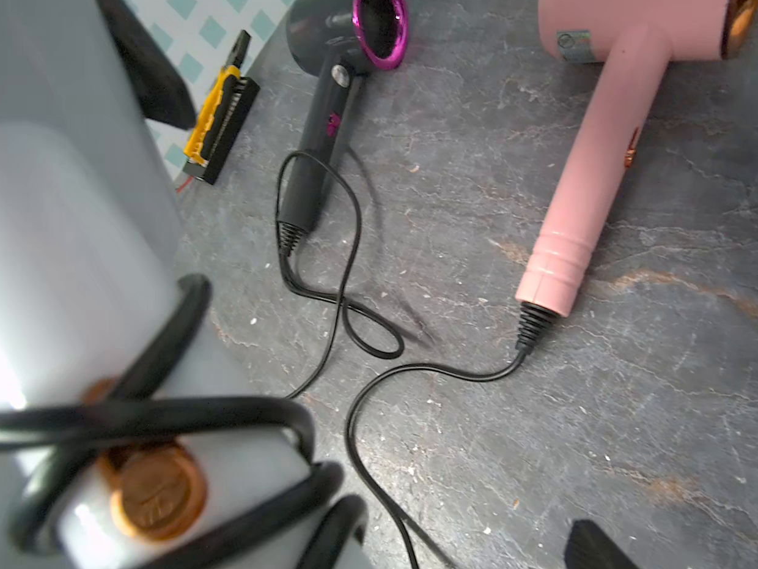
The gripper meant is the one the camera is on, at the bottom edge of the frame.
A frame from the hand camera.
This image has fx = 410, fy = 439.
Prompt: How far off is the black-magenta dryer at pixel <338, 60> from the hand's fingertips?
Response: Approx. 42.9 centimeters.

Prompt: Which way should I jog the tool to line it up with the pink dryer at pixel <637, 34>, left or right?
Response: Right.

Prompt: Distance of the pink dryer at pixel <637, 34> from the lens?
Response: Approx. 24.1 centimeters.

Prompt: In the gripper's own coordinates, how far up or down is the pink dryer at pixel <637, 34> from its approach axis?
Response: 12.7 centimeters up.

